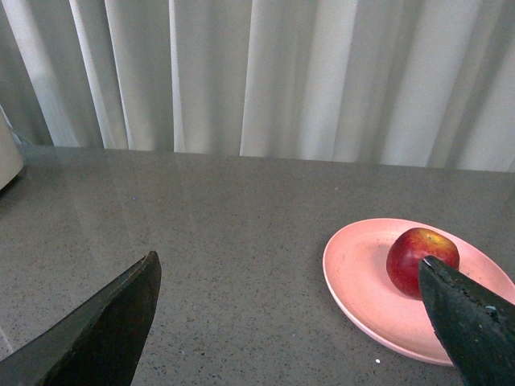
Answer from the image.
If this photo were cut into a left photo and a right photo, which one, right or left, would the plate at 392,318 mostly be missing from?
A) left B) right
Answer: A) left
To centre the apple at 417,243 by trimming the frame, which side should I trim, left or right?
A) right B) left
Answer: B) left
